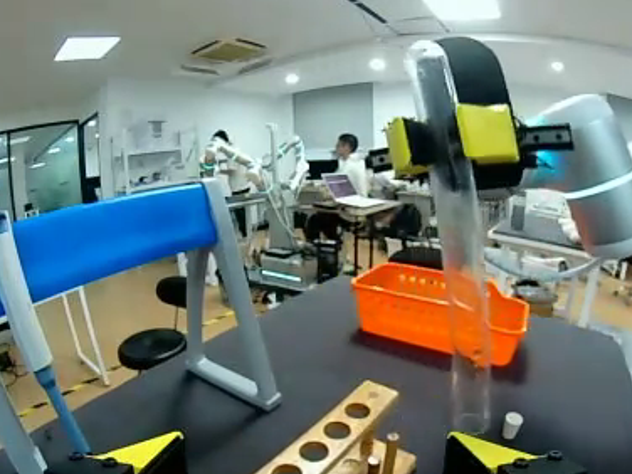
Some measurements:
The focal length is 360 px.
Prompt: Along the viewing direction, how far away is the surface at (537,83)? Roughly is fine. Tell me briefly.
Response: That's 4033 mm.

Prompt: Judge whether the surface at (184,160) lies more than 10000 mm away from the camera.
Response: no

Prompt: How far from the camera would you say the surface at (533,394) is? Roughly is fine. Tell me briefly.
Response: Close to 392 mm.

